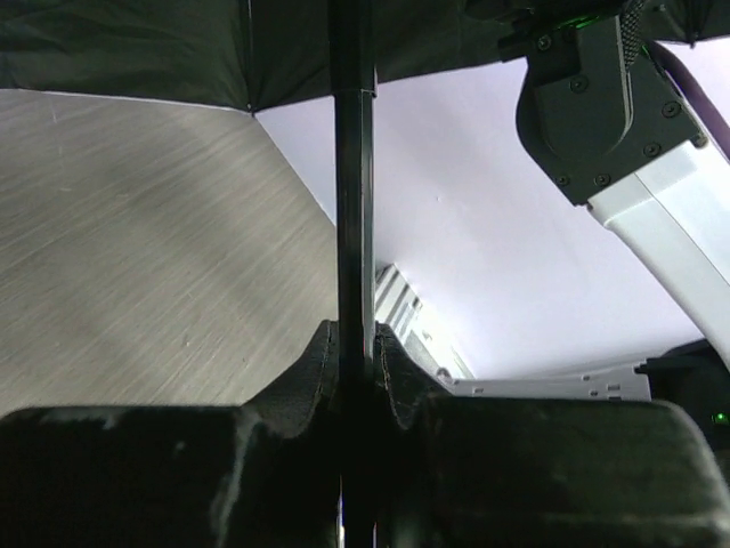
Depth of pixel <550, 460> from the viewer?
I'd say 1.3 in.
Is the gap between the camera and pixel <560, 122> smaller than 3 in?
no
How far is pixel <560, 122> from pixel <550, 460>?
Looks like 7.3 in.
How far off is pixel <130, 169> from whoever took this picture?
I'd estimate 17.7 in.
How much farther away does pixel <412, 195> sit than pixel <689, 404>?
14.0 in, approximately.
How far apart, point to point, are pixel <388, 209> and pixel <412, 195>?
Estimated: 1.8 in.
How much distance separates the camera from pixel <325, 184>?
About 25.7 in from the camera.
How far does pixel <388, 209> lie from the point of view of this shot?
Its depth is about 26.7 in.
